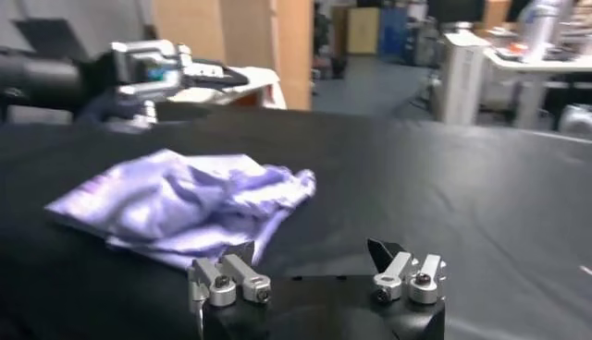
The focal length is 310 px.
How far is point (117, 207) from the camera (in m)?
0.349
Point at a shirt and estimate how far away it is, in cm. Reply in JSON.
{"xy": [180, 204], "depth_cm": 30.7}
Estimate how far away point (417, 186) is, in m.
0.425
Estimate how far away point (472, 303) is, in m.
0.255
